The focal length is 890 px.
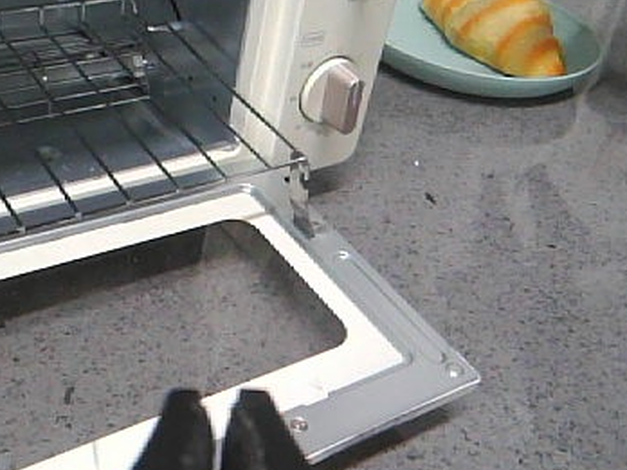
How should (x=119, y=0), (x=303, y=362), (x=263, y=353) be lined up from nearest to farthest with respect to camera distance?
(x=303, y=362) → (x=263, y=353) → (x=119, y=0)

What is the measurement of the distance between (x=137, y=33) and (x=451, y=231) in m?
0.21

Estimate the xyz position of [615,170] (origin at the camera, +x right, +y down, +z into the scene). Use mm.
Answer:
(190, -42, 589)

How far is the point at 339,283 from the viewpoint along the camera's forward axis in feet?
1.29

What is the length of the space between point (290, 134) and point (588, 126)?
0.894ft

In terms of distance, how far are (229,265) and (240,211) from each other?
0.110 feet

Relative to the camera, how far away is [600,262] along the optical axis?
1.655 feet

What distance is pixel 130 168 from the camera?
1.370 feet

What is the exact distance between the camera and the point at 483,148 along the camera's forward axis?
0.58m

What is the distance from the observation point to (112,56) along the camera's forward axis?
496 millimetres

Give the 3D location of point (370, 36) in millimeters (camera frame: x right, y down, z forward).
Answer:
(27, -97, 434)

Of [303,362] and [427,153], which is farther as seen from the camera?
[427,153]

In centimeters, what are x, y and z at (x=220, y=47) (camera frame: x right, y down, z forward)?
(-4.7, -9.5, 44.5)

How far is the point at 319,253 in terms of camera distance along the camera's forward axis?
0.41 metres

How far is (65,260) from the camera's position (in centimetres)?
37.4

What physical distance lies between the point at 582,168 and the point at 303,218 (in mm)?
242

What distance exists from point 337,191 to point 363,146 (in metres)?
0.06

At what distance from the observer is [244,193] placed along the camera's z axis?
432mm

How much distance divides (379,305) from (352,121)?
0.10 m

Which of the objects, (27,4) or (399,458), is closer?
(399,458)

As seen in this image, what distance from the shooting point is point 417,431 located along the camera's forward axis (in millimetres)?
381

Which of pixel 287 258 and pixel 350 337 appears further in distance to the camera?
pixel 287 258

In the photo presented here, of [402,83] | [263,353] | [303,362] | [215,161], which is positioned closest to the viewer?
[303,362]
